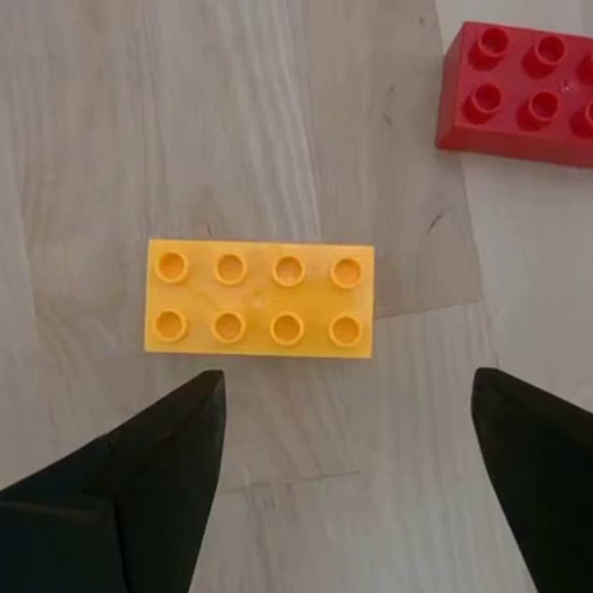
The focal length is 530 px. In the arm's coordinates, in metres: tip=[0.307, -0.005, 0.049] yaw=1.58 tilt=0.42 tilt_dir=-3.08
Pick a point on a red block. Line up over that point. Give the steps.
Red block: pixel (554, 98)
Going straight down, the gripper lands at: (331, 371)
Error right in the picture ≈ 0.061 m
Error up in the picture ≈ 0.077 m
Picture right, in the arm's axes = (cos(yaw), sin(yaw)) = (cos(1.58), sin(1.58)) = (-0.009, 1.000)
Picture up, in the arm's axes = (-sin(yaw), cos(yaw)) = (-1.000, -0.009)
Move = error right × picture right + error up × picture up = 0.061 × (-0.009, 1.000) + 0.077 × (-1.000, -0.009) = (-0.078, 0.060) m
Target = tip + move = (0.307, -0.005) + (-0.078, 0.060) = (0.229, 0.055) m
Distance to move = √((-0.078)² + 0.060²) = 0.098 m
Lined up to begin with (within 0.02 m)? 0.098 ≥ 0.02, so no
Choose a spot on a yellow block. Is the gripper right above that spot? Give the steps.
Yellow block: pixel (269, 298)
Going straight down, the gripper lands at: (331, 371)
Error right in the picture ≈ -0.018 m
Error up in the picture ≈ 0.021 m
Picture right, in the arm's axes = (cos(yaw), sin(yaw)) = (cos(1.58), sin(1.58)) = (-0.009, 1.000)
Picture up, in the arm's axes = (-sin(yaw), cos(yaw)) = (-1.000, -0.009)
Move = error right × picture right + error up × picture up = -0.018 × (-0.009, 1.000) + 0.021 × (-1.000, -0.009) = (-0.021, -0.018) m
Target = tip + move = (0.307, -0.005) + (-0.021, -0.018) = (0.286, -0.023) m
Distance to move = √((-0.021)² + (-0.018)²) = 0.028 m
Lined up (within 0.02 m)? 0.028 ≥ 0.02, so no
